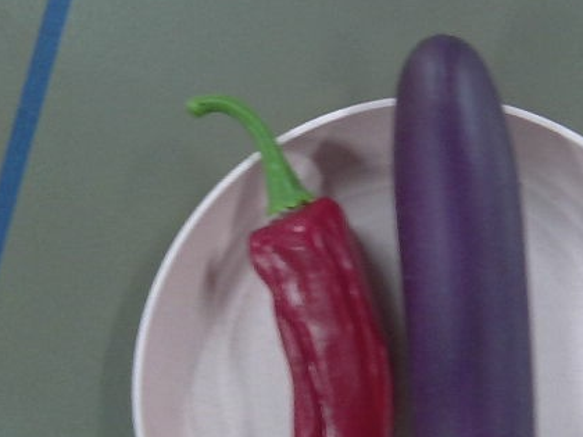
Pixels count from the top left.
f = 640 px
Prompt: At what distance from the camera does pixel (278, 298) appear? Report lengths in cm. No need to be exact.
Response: It's roughly 21 cm from the lens.

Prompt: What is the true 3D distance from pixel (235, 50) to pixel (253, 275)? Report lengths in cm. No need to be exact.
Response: Looks like 9 cm.

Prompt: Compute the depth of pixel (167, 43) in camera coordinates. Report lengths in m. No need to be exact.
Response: Depth: 0.27 m.

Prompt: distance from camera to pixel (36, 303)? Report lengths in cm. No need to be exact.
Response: Approximately 27 cm.

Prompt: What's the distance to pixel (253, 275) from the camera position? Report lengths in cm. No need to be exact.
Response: Approximately 25 cm.

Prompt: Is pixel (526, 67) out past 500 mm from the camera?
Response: no

